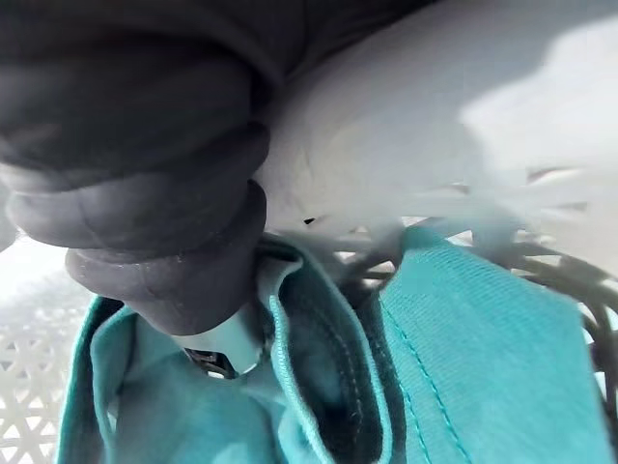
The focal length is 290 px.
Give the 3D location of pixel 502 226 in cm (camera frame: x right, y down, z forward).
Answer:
(6.2, -0.5, 9.1)

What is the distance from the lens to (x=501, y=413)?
7.6cm

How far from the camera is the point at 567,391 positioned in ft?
0.230

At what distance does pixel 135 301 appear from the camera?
0.210 ft

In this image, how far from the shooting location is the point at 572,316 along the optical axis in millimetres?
69

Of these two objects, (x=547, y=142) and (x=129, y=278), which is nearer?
(x=129, y=278)

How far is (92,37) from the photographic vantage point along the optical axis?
0.033 meters

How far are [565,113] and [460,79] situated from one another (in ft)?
0.118

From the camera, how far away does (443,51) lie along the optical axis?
0.063 m

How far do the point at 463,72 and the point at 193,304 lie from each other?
0.080 m

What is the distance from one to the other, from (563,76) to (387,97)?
4.3 cm

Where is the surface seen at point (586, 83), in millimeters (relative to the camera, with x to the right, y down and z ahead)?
(73, -41, 74)

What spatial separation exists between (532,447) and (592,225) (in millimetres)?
67

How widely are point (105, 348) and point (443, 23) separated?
4.64 inches

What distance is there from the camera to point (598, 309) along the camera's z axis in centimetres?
8.9

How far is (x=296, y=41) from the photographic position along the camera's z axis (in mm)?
57

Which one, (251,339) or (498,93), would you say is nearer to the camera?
(498,93)

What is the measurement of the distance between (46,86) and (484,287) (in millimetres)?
90

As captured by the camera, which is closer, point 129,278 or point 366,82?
point 129,278

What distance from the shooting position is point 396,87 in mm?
76

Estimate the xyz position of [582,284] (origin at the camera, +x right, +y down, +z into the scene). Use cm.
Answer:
(8.9, 1.3, 9.2)
